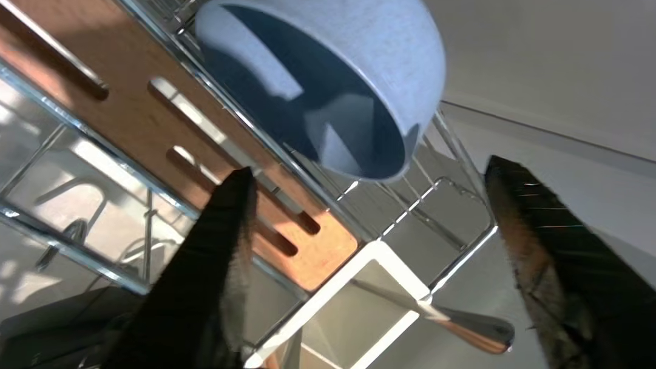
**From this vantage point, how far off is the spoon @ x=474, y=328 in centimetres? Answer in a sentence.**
In this image, the depth of the spoon @ x=474, y=328 is roughly 21.9 cm.

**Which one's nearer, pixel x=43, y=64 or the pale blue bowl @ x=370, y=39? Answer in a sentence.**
Of pixel x=43, y=64 and the pale blue bowl @ x=370, y=39, the shallower in depth is the pale blue bowl @ x=370, y=39.

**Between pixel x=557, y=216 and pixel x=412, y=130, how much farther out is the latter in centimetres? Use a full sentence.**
The distance from the camera to pixel x=412, y=130 minus the distance to pixel x=557, y=216 comes out to 5.5 cm.

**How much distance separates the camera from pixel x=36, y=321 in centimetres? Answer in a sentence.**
In this image, the depth of pixel x=36, y=321 is roughly 71.2 cm.

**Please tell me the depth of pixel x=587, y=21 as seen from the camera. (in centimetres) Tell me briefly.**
Pixel x=587, y=21 is at a depth of 20.6 cm.

